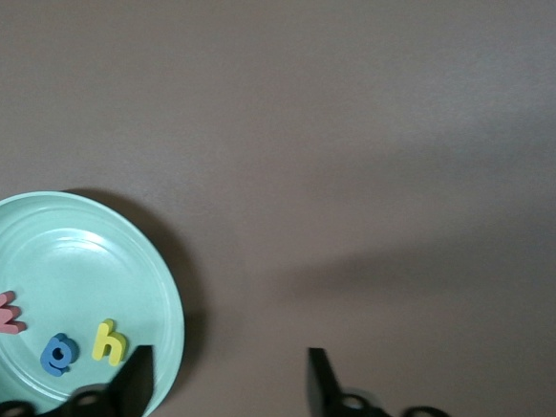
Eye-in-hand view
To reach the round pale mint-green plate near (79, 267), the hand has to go left.
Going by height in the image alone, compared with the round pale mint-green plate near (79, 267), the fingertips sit lower.
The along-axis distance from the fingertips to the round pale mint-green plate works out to 13.4 centimeters.
